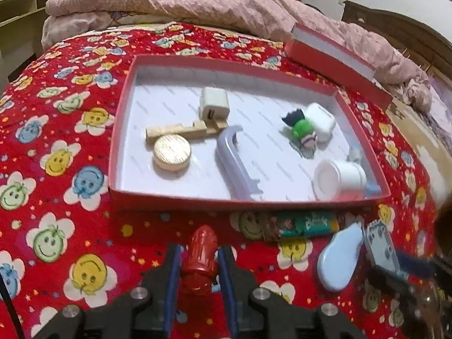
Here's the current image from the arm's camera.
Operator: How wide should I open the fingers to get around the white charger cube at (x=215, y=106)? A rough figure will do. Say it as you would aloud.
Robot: three centimetres
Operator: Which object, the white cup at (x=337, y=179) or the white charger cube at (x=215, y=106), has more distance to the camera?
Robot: the white charger cube
